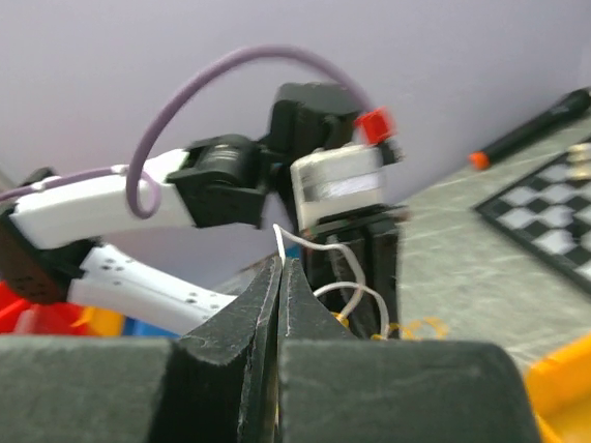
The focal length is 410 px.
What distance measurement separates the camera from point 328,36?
0.649 meters

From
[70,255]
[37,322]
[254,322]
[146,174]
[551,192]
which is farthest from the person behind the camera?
[551,192]

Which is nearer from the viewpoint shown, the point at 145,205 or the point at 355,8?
the point at 145,205

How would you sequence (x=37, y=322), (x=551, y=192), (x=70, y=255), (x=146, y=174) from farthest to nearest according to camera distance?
(x=551, y=192)
(x=37, y=322)
(x=70, y=255)
(x=146, y=174)

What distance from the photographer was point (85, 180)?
0.391 metres

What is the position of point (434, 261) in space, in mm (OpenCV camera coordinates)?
(221, 63, 646)

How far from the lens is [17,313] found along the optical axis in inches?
21.16

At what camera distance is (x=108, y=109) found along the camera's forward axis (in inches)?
24.94

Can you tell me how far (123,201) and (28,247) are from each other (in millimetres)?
120

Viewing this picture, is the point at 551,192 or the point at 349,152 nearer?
the point at 349,152

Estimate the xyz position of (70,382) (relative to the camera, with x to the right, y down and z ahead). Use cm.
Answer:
(-1.8, 1.3, 3.2)

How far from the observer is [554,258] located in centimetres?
53.1

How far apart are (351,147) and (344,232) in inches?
2.28

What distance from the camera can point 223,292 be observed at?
826 millimetres

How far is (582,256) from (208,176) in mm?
480

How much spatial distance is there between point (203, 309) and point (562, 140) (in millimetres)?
680

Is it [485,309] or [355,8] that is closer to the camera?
[485,309]

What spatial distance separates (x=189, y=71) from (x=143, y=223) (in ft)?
1.121

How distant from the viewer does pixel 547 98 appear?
794 millimetres

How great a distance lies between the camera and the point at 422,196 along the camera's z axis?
77.7cm

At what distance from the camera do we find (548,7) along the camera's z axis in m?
0.703

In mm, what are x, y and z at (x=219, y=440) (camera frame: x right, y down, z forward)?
(-10, 29, 53)

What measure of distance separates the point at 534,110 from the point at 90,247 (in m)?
0.827
